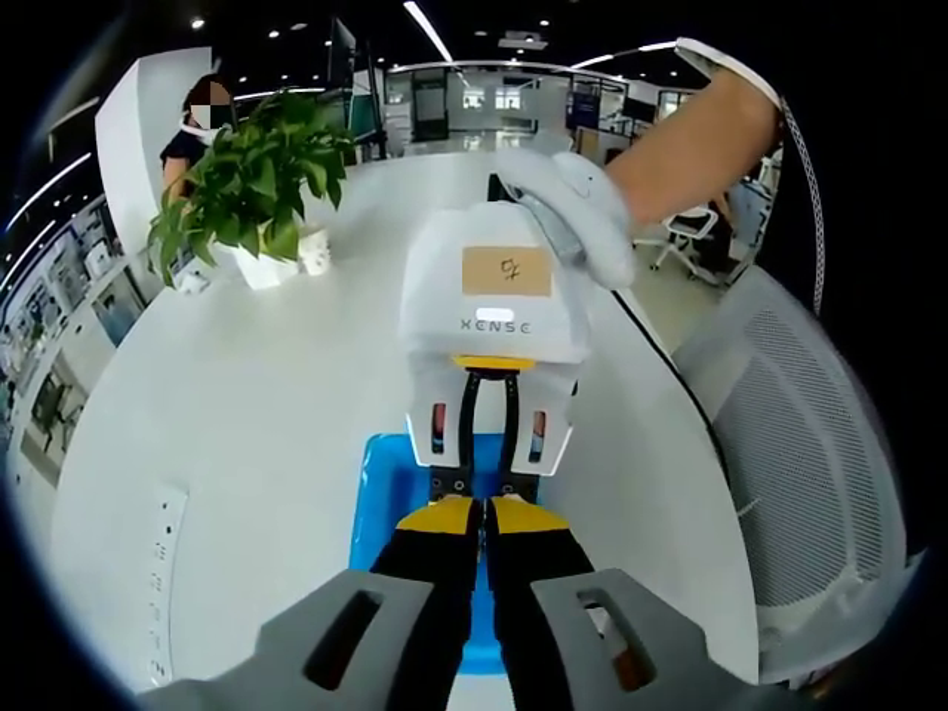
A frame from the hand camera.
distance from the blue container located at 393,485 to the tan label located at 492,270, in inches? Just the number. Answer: 8.3
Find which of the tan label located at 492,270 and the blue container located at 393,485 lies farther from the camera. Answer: blue container
